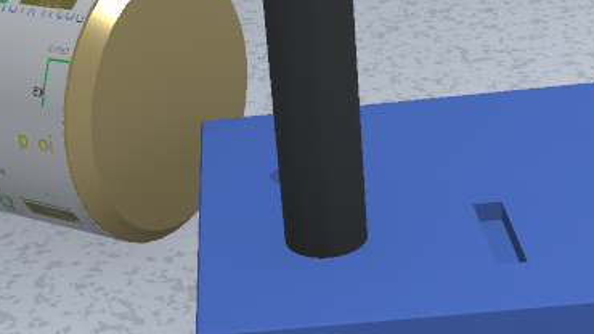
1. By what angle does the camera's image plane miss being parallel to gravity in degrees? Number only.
26
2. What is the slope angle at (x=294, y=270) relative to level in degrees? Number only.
0
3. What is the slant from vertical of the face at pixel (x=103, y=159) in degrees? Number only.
0
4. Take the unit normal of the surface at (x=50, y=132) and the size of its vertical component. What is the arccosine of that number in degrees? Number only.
82
